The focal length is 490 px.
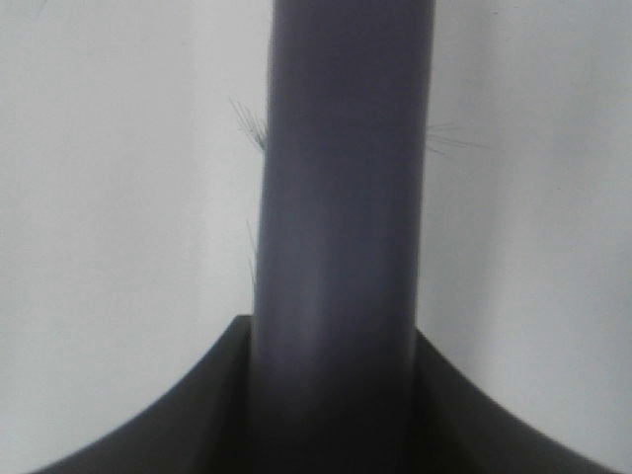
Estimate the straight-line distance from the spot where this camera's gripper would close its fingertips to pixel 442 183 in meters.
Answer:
0.150

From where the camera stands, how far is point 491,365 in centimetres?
25.0

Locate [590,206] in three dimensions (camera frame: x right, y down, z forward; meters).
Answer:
(0.134, -0.006, 0.243)

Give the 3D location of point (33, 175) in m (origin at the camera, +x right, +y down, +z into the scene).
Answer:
(-0.148, -0.023, 0.261)

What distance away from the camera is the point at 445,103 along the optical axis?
0.246 meters

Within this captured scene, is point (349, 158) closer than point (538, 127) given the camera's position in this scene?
Yes

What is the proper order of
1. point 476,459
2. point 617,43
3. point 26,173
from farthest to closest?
point 26,173
point 617,43
point 476,459

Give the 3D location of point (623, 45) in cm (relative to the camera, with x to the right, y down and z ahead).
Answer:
(14.7, -8.4, 23.9)

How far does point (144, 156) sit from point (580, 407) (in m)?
0.254

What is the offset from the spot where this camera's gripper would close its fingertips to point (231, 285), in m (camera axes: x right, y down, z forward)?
(-0.044, 0.003, 0.137)

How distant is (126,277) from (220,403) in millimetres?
200

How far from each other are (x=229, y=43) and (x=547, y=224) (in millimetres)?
183

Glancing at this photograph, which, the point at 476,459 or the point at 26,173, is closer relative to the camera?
the point at 476,459

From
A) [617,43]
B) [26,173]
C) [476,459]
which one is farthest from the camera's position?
[26,173]

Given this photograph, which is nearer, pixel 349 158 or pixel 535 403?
pixel 349 158

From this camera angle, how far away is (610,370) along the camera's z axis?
0.246m

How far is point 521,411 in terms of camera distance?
0.250 meters

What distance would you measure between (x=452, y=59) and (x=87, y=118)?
0.188 m

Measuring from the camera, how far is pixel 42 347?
0.265m

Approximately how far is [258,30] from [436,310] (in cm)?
16.9

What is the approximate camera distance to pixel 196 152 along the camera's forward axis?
25.6 centimetres

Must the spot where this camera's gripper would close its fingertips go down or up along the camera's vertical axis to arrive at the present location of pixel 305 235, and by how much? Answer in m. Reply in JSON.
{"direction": "up", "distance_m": 0.029}

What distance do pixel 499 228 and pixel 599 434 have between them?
11.5 cm

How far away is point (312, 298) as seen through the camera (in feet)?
0.260

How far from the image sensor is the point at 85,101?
0.258 m

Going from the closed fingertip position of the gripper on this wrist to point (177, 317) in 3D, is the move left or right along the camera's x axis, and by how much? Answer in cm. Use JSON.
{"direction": "left", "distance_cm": 7.3}

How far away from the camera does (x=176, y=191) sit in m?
0.257
